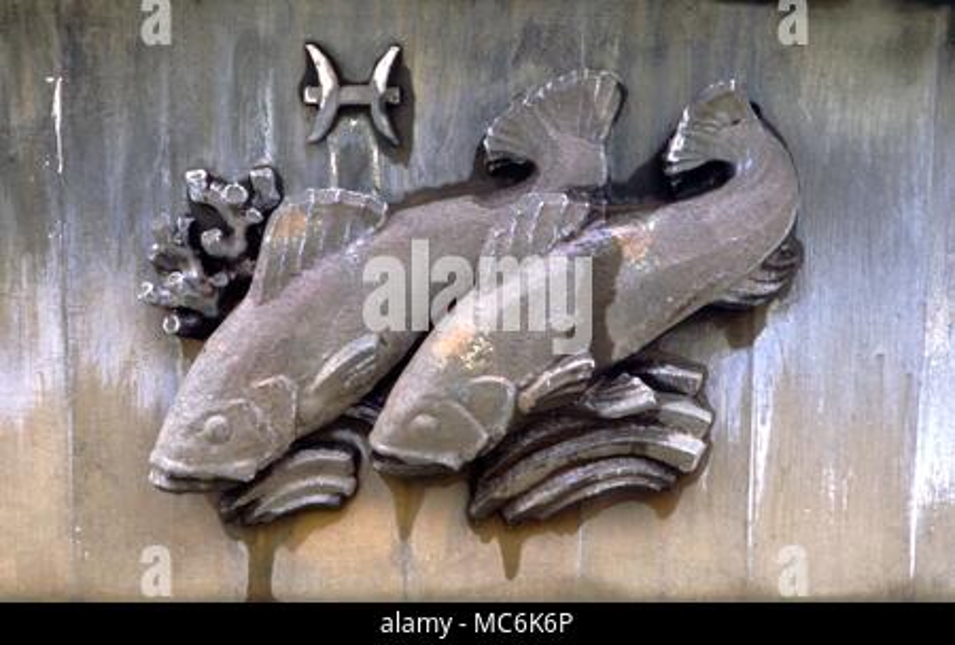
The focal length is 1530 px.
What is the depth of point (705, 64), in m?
1.50
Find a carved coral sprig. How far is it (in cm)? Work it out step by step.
Pixel: (209, 249)
Endpoints: (166, 332), (253, 168)
Size in pixels = √((253 − 166)² + (332 − 168)²) = 186 px
Real size ≈ 17.6 cm
Depth = focal length × real size ÷ size in pixels = 1530 × 17.6 ÷ 186 = 144.8 cm
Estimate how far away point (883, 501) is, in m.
1.54
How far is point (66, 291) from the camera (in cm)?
150.9
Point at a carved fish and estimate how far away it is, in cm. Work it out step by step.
Pixel: (330, 291)
Endpoints: (151, 461), (618, 83)
Size in pixels = √((618 − 151)² + (461 − 83)²) = 601 px
Real size ≈ 55.8 cm
Depth = focal length × real size ÷ size in pixels = 1530 × 55.8 ÷ 601 = 142.1 cm
